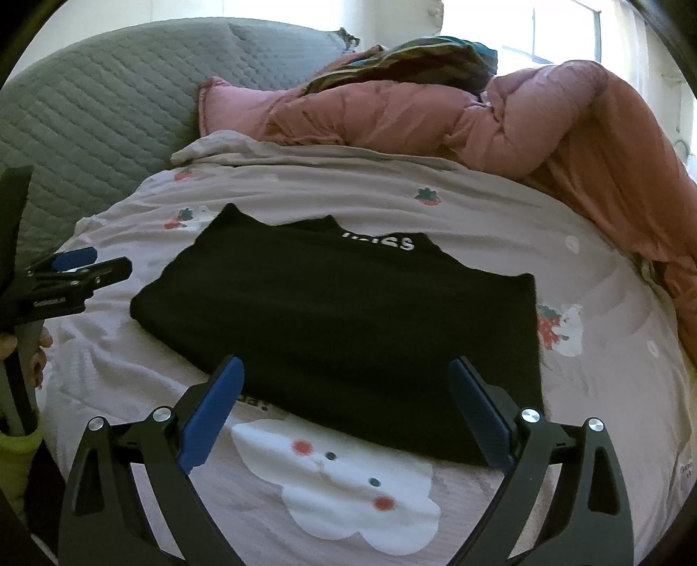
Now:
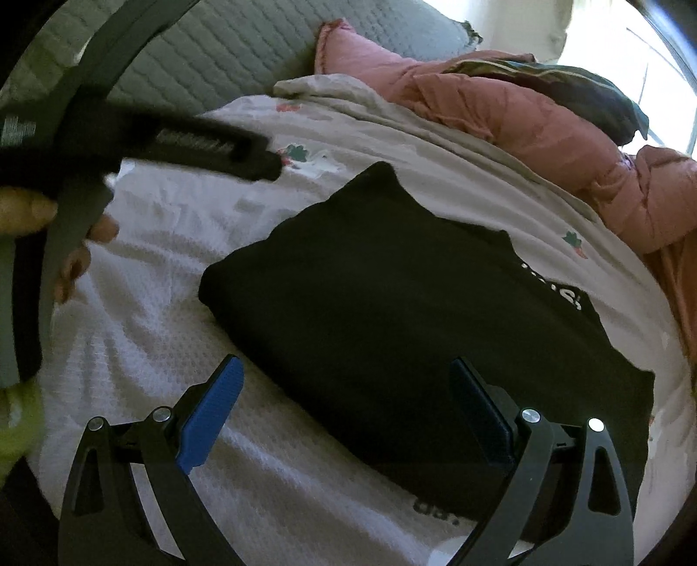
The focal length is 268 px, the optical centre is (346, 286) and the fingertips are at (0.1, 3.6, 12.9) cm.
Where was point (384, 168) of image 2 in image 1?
[230, 207]
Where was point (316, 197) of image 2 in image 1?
[190, 243]
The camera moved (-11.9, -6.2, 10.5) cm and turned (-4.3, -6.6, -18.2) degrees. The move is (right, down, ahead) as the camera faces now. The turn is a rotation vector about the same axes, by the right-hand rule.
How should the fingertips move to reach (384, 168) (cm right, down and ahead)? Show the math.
In image 1: (230, 207)
Lens distortion: too large to triangulate
Depth ≈ 24.8 cm
Right of the camera ≈ 3.9 cm
Down from the camera ≈ -11.8 cm
Offset = (right, down, depth) - fingertips = (3.9, -11.8, 24.8) - (0.1, 3.6, 12.9) = (3.8, -15.4, 11.9) cm
Between the fingers? no
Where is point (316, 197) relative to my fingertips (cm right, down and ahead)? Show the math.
In image 1: (190, 243)
Lens distortion: too large to triangulate
Depth ≈ 25.3 cm
Right of the camera ≈ -3.0 cm
Down from the camera ≈ -8.8 cm
Offset = (right, down, depth) - fingertips = (-3.0, -8.8, 25.3) - (0.1, 3.6, 12.9) = (-3.1, -12.4, 12.4) cm
Between the fingers? no
